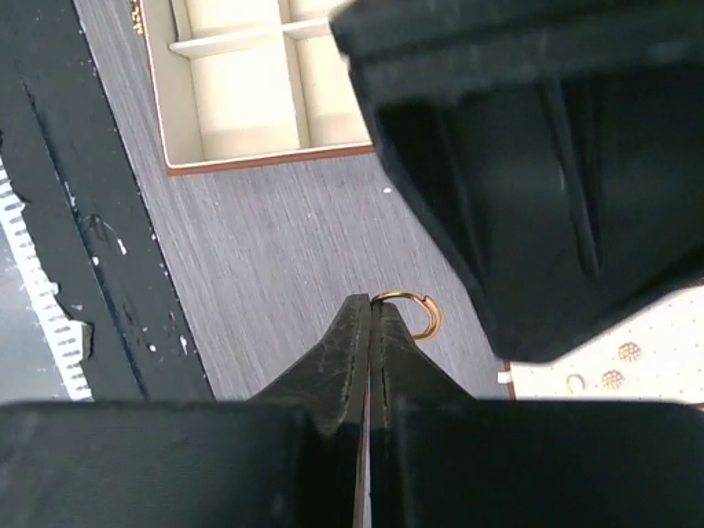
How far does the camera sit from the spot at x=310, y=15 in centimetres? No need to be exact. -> 38
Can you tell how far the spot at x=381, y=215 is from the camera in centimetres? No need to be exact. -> 41
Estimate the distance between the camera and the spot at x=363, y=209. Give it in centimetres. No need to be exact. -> 41
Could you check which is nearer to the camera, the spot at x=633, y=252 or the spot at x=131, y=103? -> spot at x=633, y=252
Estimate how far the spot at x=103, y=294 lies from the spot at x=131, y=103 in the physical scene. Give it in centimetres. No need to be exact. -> 16
